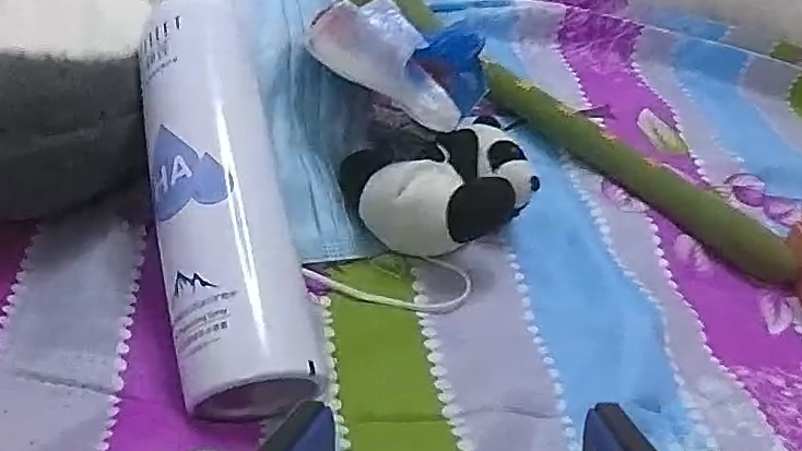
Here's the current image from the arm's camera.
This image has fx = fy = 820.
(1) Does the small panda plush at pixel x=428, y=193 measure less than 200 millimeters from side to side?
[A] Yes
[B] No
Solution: A
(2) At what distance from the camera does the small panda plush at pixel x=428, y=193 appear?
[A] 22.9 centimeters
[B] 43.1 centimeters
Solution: B
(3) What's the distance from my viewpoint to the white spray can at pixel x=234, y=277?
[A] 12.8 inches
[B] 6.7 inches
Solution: A
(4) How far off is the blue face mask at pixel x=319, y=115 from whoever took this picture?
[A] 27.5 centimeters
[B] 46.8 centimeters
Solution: B
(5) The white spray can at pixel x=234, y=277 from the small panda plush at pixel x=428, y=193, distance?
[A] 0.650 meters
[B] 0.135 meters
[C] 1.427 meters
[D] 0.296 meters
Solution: B
